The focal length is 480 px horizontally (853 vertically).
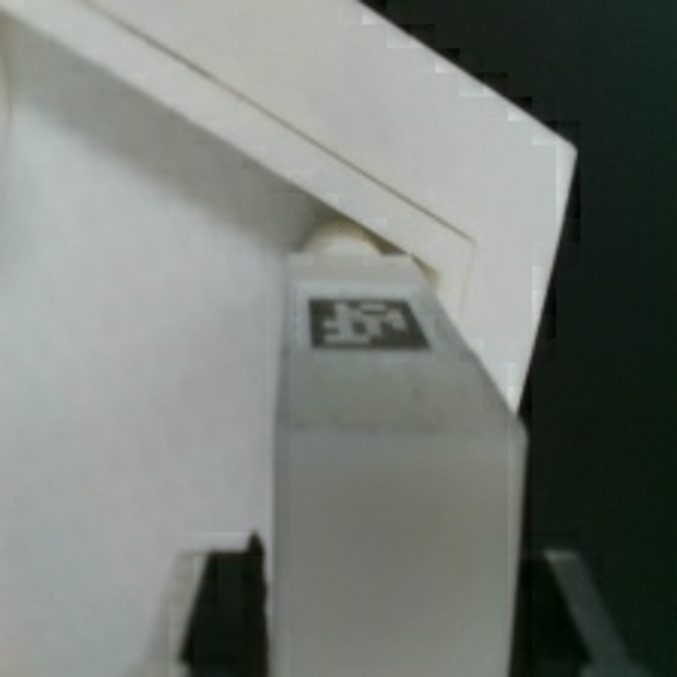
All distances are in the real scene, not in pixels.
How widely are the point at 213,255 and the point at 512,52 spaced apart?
0.10m

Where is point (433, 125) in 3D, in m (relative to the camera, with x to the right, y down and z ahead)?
(0.022, -0.029, 0.118)

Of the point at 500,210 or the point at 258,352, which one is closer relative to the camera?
the point at 500,210

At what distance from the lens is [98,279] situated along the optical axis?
14.3 centimetres

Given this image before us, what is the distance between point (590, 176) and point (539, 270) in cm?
4.1

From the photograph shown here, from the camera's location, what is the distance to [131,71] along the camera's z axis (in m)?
0.11

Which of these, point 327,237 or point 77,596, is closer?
point 327,237

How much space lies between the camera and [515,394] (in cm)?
12.9

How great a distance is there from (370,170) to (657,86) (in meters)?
0.10

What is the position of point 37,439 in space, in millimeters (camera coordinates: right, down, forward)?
(-95, 19, 149)

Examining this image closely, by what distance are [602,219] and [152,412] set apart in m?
0.15

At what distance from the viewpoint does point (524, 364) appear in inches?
5.06

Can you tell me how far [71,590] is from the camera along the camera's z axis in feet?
0.51

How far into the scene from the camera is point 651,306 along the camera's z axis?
15.9 cm

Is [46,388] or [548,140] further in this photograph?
[46,388]

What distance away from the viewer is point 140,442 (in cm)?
15.2

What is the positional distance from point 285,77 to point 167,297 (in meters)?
0.06

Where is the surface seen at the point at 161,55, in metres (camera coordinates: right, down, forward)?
(-0.042, -0.036, 0.112)

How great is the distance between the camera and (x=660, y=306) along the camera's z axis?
159mm

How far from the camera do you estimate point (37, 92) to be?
0.14m

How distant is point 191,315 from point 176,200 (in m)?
0.02
